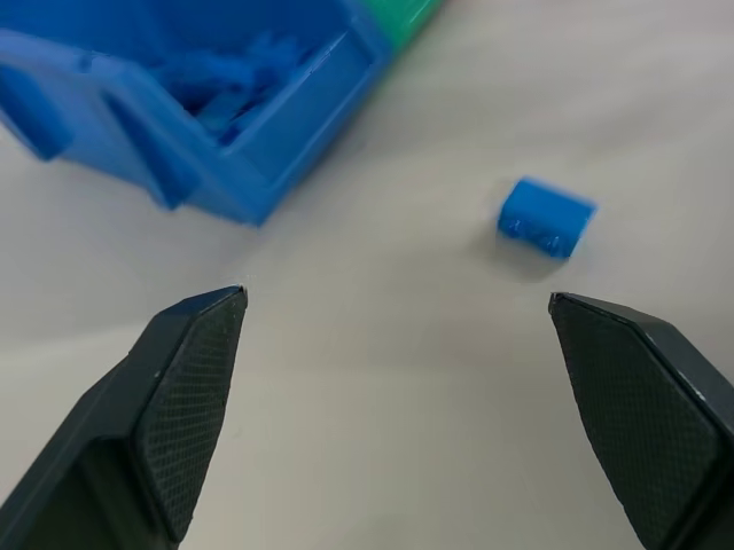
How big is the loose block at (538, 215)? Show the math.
Real size ≈ 3.2 cm
Edge pixels: (504, 201), (581, 234)
Apparent size = √((581 - 504)² + (234 - 201)²) = 84 px
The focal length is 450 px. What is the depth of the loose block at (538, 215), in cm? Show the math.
Distance = focal length · real size / apparent size = 450 · 3.2 / 84 = 17.1 cm
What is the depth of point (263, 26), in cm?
24.4
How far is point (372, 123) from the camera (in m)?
0.244
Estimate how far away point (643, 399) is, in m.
0.068
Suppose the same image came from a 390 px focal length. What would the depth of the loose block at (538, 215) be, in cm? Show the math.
Distance = focal length · real size / apparent size = 390 · 3.2 / 84 = 14.9 cm
